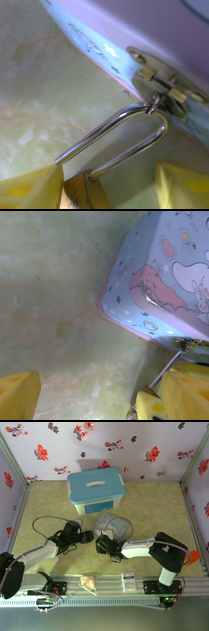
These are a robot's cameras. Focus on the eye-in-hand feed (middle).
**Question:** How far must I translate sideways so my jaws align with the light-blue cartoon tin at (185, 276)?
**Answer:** Right 6.8cm

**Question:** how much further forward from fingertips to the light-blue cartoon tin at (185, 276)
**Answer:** ~6.8cm

